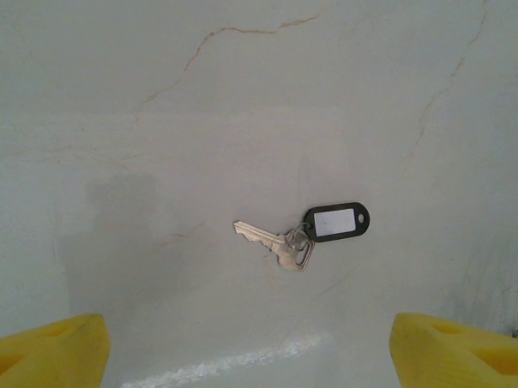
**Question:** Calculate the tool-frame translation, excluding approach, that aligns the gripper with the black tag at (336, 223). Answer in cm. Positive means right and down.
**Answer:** [5.5, 3.0]

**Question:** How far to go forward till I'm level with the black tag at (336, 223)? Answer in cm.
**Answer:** 11.7

